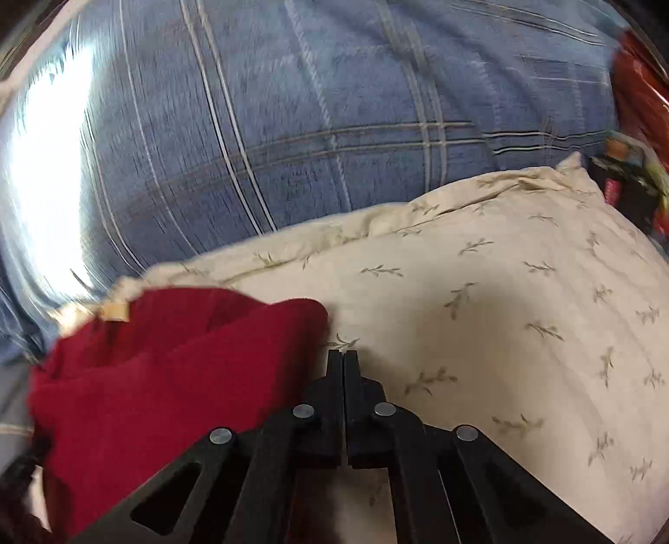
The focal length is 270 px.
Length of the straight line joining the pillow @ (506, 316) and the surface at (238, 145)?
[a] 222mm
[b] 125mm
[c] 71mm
a
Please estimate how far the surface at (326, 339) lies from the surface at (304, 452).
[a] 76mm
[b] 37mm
a
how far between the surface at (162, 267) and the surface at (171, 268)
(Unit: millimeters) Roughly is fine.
16mm.
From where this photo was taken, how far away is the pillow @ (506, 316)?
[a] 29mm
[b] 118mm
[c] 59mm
b
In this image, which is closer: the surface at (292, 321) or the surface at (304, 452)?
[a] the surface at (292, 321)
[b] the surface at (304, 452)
b
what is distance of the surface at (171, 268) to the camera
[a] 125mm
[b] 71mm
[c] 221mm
c
